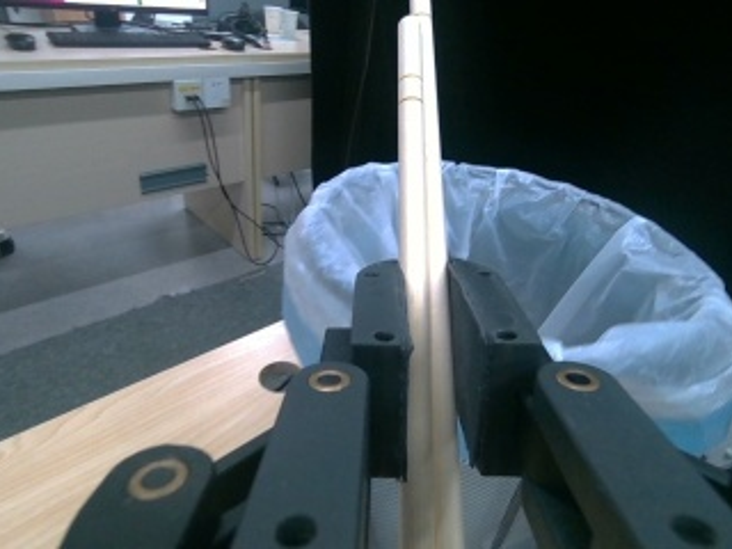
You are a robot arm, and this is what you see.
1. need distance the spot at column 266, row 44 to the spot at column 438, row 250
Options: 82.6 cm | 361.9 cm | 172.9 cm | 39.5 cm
172.9 cm
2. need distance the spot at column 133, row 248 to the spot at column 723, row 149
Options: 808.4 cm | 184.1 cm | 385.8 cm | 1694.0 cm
184.1 cm
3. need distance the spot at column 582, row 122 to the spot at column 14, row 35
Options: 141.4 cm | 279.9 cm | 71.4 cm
141.4 cm
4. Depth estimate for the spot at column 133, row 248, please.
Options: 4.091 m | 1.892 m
1.892 m
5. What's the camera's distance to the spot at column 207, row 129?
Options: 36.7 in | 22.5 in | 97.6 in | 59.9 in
59.9 in
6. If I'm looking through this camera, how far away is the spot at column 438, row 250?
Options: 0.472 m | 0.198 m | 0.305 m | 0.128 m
0.128 m
